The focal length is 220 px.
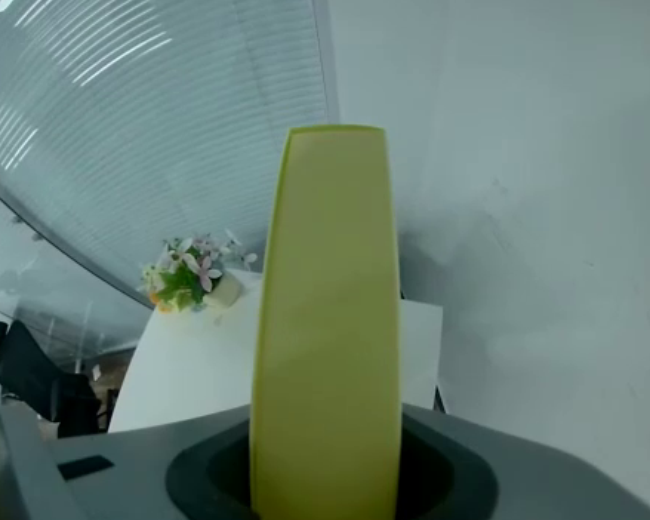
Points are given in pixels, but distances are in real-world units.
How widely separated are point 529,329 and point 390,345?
0.528 metres

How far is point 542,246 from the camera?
314mm

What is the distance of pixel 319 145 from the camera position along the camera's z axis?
10.4 centimetres

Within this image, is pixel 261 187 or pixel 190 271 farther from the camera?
pixel 261 187

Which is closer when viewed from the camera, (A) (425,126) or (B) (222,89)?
(B) (222,89)

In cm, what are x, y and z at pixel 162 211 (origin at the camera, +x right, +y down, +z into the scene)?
(-54.6, -17.3, 66.2)

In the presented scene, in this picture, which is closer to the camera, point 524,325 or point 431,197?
point 524,325

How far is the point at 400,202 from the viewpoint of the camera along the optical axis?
0.817m

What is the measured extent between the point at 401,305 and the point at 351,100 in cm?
52.8

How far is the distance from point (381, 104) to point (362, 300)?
0.627m

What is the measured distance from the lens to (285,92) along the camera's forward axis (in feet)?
1.597

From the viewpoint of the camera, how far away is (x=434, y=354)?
16.66 inches

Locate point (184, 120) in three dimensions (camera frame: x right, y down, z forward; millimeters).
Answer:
(-356, -358, 477)

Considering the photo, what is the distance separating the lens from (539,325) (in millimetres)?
334

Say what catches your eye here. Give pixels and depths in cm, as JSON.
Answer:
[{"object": "folder", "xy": [325, 319], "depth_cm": 7.6}]

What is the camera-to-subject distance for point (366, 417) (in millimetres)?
63

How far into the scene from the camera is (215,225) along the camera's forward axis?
2.533 feet

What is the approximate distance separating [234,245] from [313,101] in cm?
41.2
